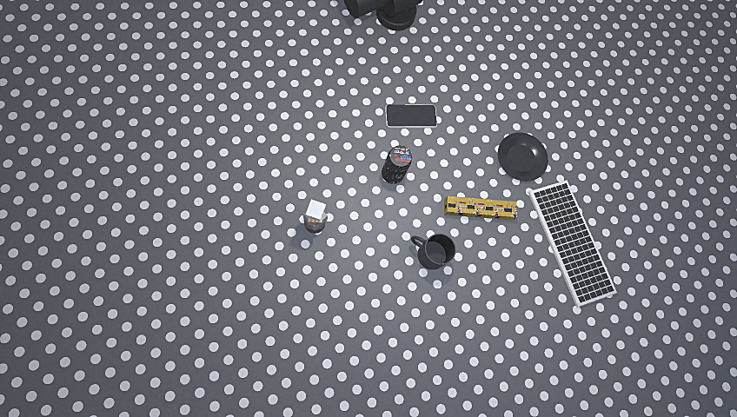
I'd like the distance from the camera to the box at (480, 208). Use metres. Around 1.36 meters.
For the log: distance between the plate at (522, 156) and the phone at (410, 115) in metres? Around 0.37 meters.
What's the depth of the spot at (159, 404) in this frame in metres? Around 1.17 meters.
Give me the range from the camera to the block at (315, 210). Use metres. Around 1.20 meters.
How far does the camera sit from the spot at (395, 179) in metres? Around 1.35 meters.
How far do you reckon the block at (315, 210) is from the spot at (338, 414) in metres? Around 0.52 meters.
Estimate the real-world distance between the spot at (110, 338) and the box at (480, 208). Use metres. Around 1.04 meters.
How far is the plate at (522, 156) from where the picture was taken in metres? Around 1.46 meters.
